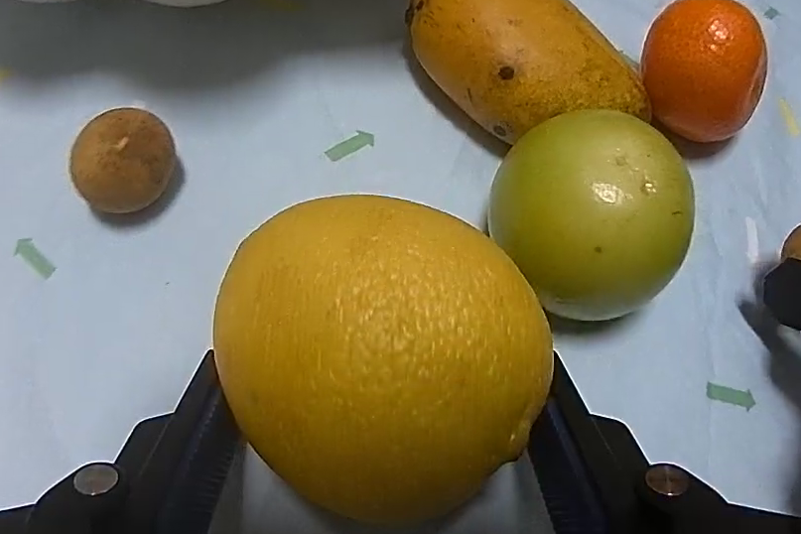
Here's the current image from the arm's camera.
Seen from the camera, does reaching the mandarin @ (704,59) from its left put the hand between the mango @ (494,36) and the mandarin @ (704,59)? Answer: yes
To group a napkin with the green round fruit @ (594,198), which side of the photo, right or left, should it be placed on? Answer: right
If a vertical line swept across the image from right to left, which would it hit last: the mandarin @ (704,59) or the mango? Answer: the mango
